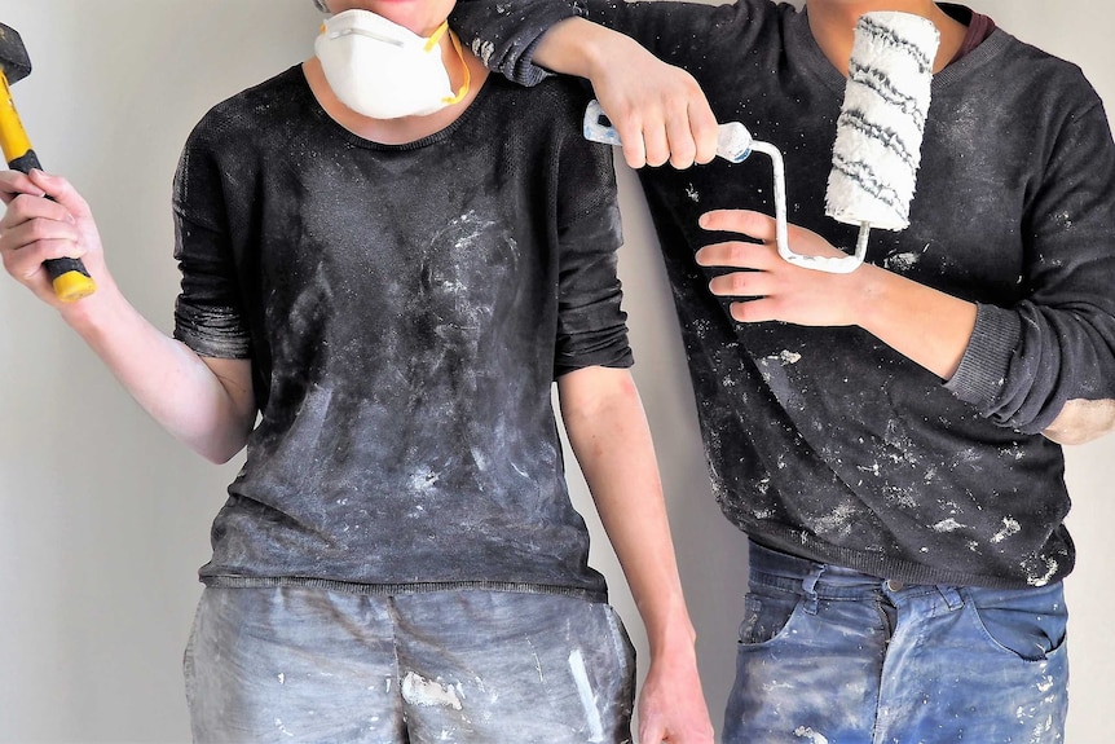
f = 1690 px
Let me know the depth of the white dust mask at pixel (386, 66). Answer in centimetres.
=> 150.9
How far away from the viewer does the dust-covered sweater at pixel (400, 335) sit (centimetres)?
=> 161.9
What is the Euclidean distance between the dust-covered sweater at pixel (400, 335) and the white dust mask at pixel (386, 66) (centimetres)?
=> 26.2
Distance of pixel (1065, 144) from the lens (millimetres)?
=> 1686
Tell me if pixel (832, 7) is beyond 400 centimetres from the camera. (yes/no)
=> no
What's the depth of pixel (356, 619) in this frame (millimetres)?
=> 1577
